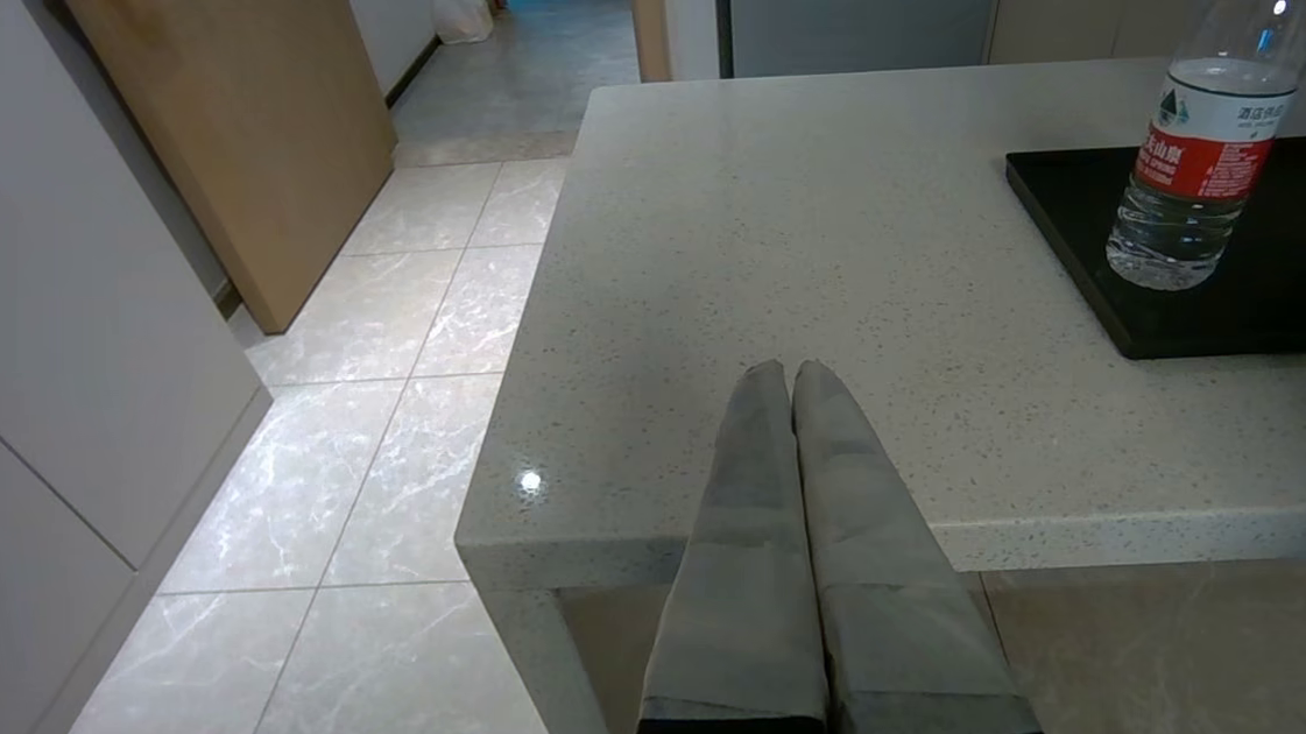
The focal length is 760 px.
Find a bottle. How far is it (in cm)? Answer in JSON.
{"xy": [1243, 54], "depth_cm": 39.3}
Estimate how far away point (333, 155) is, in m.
2.367
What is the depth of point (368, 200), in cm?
260.3
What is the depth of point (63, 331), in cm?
125.8
